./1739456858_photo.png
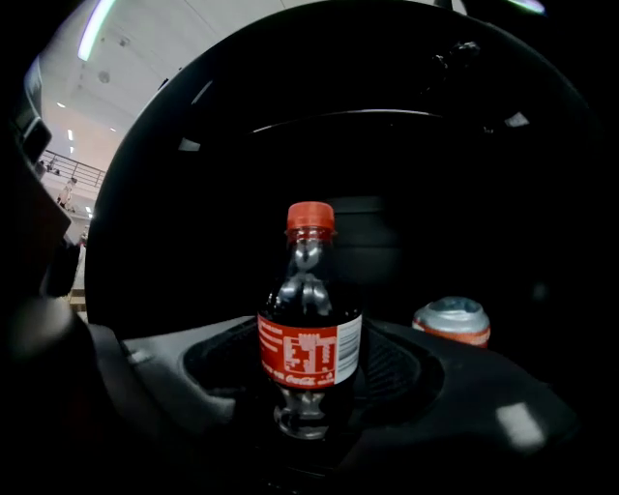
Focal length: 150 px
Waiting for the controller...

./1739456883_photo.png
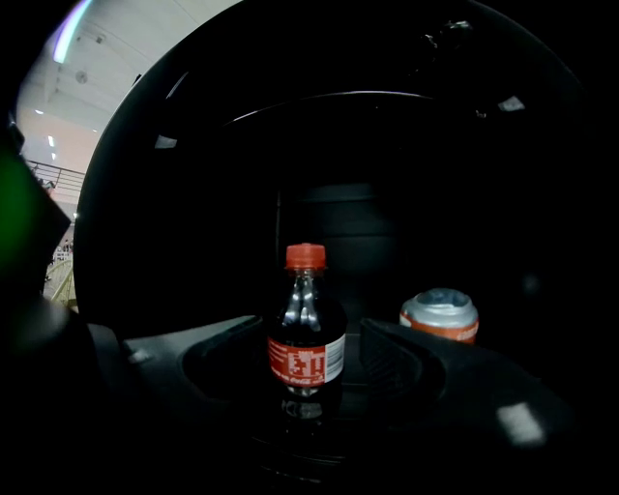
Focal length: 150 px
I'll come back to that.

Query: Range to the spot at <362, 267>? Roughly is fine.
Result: Approx. 293 millimeters.
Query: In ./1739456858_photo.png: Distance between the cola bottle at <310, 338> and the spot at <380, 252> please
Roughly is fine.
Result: Approx. 281 millimeters.
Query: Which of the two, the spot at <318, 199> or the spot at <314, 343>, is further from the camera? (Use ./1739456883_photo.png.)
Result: The spot at <318, 199>.
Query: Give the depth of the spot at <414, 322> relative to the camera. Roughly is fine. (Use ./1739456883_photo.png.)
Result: Approx. 87 millimeters.
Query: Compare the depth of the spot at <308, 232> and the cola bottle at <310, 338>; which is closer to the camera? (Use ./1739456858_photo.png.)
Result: The cola bottle at <310, 338>.
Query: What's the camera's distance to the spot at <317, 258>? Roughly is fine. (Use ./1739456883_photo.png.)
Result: Approx. 103 millimeters.
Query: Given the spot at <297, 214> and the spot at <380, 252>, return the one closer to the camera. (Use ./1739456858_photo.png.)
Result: The spot at <297, 214>.
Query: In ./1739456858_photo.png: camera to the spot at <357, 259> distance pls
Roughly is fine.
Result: Approx. 303 millimeters.
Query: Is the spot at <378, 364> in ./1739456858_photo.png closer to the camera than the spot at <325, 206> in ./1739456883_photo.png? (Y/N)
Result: Y.
